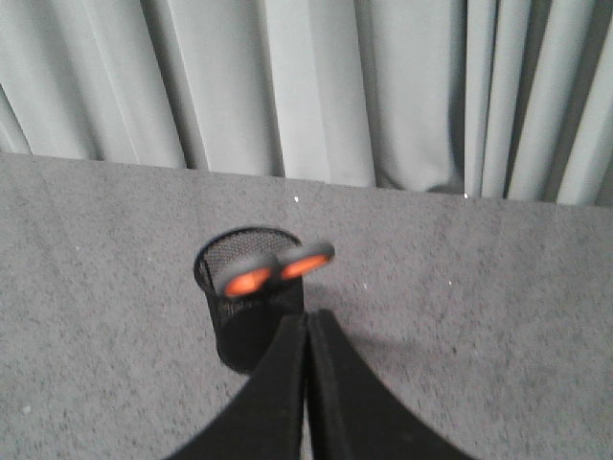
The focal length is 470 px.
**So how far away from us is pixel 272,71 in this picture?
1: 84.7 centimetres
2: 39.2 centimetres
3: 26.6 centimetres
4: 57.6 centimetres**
4

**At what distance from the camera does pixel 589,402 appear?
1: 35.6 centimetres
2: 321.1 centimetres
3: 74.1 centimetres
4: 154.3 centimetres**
1

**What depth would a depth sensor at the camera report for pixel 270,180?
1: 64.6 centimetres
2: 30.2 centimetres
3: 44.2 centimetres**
1

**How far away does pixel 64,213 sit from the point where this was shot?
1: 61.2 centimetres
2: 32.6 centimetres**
1

